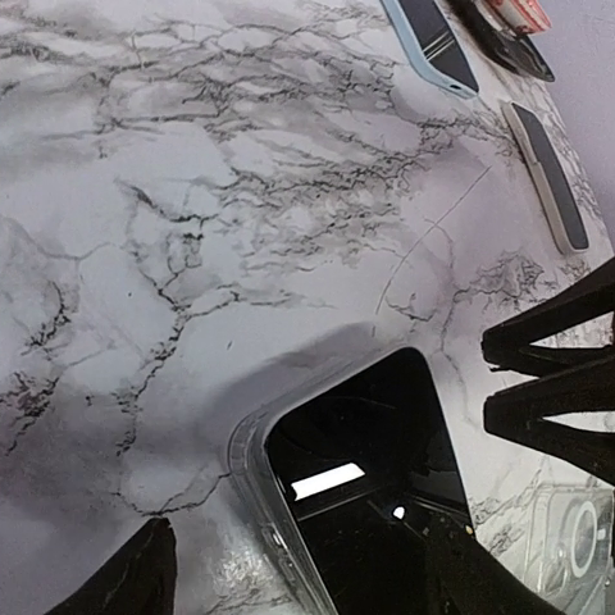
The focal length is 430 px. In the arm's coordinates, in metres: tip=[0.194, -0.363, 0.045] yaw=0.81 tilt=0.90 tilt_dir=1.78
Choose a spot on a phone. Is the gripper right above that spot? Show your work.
Phone: pixel (546, 169)
Spot straight below the gripper: (233, 518)
Offset right in the image ≈ 0.282 m
Offset up in the image ≈ 0.235 m
Image right, in the arm's axes = (cos(yaw), sin(yaw)) = (cos(0.81), sin(0.81)) = (0.689, 0.724)
Image up, in the arm's axes = (-sin(yaw), cos(yaw)) = (-0.724, 0.689)
Move = offset right × image right + offset up × image up = 0.282 × (0.689, 0.724) + 0.235 × (-0.724, 0.689) = (0.024, 0.366) m
New position = tip + move = (0.194, -0.363) + (0.024, 0.366) = (0.218, 0.003) m
Length of the move = √(0.024² + 0.366²) = 0.367 m
Lined up (within 0.02 m)? 0.367 ≥ 0.02, so no
